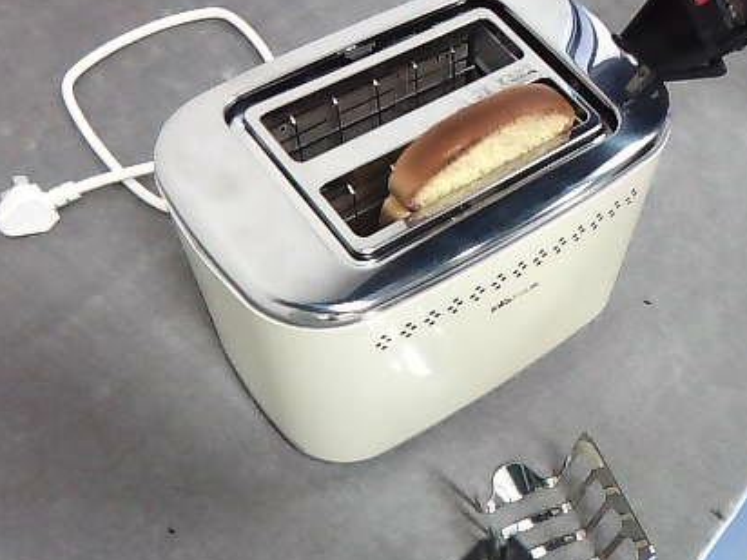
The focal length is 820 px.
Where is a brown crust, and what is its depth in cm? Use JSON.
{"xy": [441, 144], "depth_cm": 39.2}
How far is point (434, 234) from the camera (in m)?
0.37
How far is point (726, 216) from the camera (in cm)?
63.2
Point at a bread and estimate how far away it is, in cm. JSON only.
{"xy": [497, 133], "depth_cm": 39.7}
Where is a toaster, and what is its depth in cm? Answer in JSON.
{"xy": [361, 328], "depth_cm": 36.4}
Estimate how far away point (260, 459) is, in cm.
50.8
